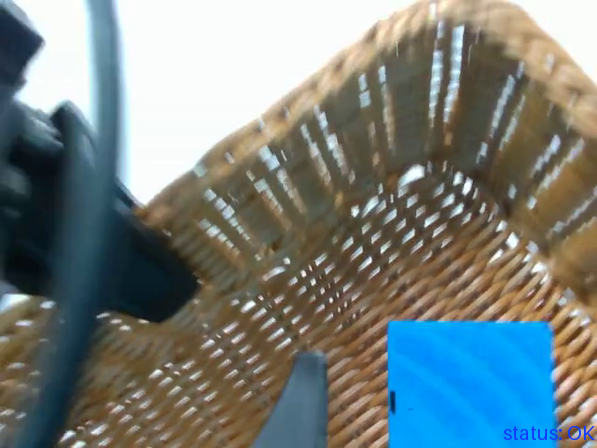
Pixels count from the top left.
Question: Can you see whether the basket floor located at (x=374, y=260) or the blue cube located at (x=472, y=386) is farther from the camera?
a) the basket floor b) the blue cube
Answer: a) the basket floor

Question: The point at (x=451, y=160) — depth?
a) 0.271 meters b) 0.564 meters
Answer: a) 0.271 meters

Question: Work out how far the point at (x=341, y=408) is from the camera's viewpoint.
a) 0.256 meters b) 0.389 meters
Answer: a) 0.256 meters

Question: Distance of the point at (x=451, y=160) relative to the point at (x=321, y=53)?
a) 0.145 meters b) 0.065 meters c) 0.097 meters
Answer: a) 0.145 meters

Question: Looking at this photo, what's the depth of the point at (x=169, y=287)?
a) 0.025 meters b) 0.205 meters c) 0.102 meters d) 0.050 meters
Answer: b) 0.205 meters

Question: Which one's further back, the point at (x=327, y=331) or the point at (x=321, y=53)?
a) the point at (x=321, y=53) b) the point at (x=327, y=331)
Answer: a) the point at (x=321, y=53)

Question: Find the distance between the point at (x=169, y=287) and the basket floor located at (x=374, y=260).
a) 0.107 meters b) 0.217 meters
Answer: a) 0.107 meters

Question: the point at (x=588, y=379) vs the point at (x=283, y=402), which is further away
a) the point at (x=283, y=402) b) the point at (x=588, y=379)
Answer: b) the point at (x=588, y=379)

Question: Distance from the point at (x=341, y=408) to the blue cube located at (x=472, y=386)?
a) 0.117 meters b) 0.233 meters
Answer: a) 0.117 meters

